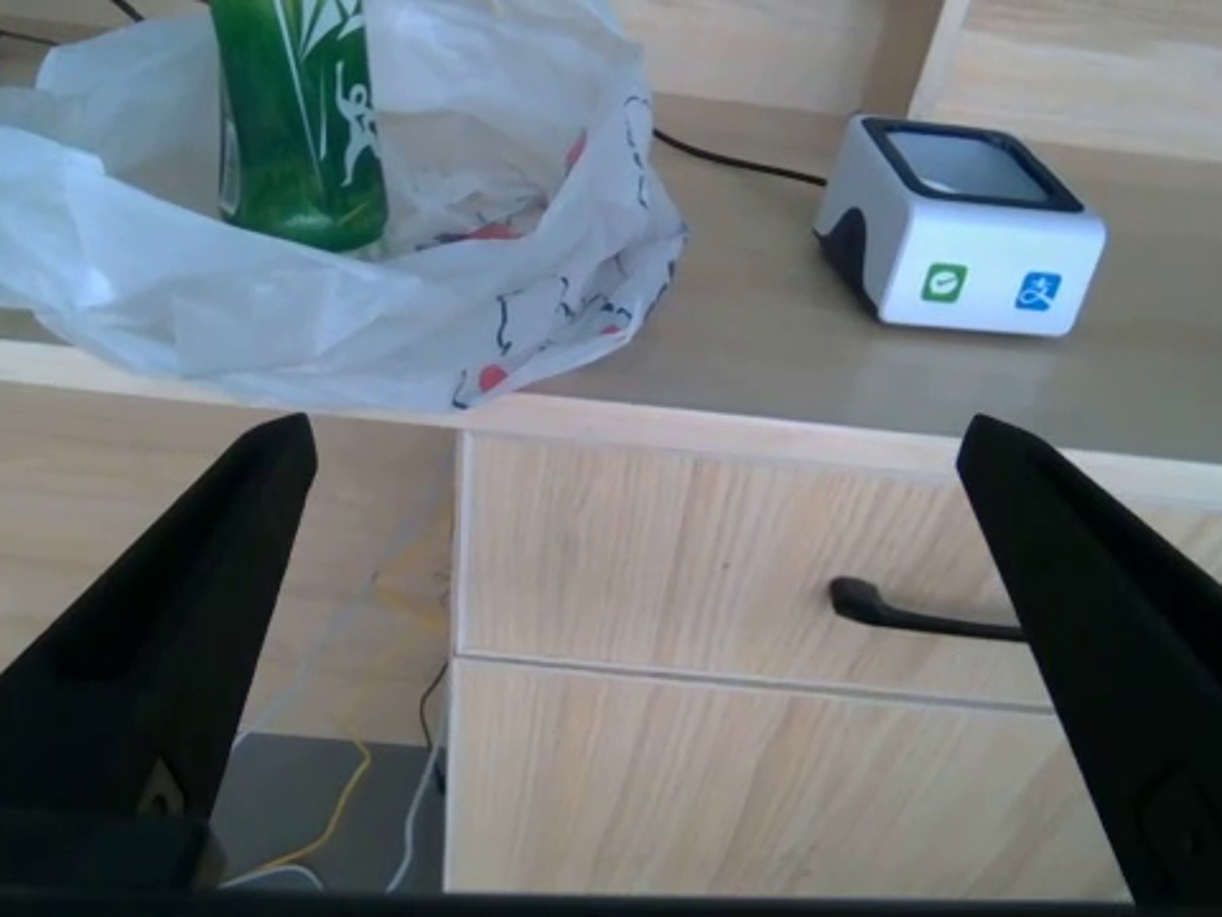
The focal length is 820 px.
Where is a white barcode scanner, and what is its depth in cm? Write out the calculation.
Location: (958, 233)
Opposite edges: (819, 211), (1102, 247)
Apparent size = √((1102 − 819)² + (247 − 211)²) = 285 px
True size ≈ 12.9 cm
Depth = focal length × true size / apparent size = 820 × 12.9 / 285 = 37.1 cm
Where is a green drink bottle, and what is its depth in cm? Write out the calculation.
Location: (304, 179)
Opposite edges: (222, 128), (372, 122)
Apparent size = √((372 − 222)² + (128 − 122)²) = 150 px
True size ≈ 5.8 cm
Depth = focal length × true size / apparent size = 820 × 5.8 / 150 = 31.7 cm
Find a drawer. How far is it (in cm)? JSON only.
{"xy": [653, 561], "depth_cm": 36.6}
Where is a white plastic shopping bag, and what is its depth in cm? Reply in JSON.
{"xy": [512, 143], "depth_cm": 44.1}
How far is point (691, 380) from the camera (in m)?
0.326
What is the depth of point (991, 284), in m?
0.362
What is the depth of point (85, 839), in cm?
6.0
